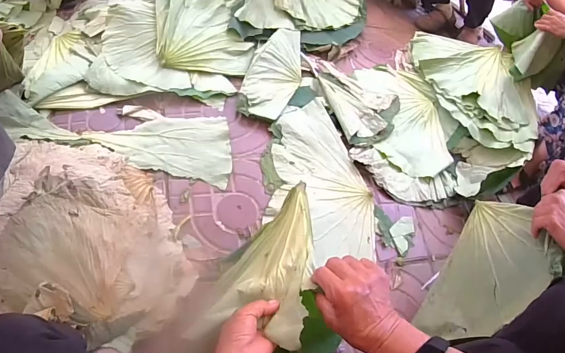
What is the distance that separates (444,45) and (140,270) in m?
1.108

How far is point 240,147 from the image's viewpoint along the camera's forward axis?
37.86 inches

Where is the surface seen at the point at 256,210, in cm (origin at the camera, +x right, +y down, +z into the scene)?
(-5.7, 7.4, 87.5)

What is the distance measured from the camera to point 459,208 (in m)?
0.972

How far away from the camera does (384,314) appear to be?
16.25 inches

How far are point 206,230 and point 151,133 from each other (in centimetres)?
29.7

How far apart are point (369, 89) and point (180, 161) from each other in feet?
1.907

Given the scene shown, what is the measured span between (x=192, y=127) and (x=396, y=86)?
0.607 metres

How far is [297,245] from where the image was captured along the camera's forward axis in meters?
0.514

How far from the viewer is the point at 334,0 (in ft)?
4.197

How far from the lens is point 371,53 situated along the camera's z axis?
1257mm

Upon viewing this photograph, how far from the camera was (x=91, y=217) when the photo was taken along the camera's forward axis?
69.6cm

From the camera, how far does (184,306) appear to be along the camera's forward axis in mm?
702

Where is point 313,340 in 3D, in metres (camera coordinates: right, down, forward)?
(0.062, 0.260, 0.616)

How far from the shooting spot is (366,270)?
0.433 meters

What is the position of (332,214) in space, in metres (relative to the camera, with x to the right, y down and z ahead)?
(0.113, 0.081, 0.899)
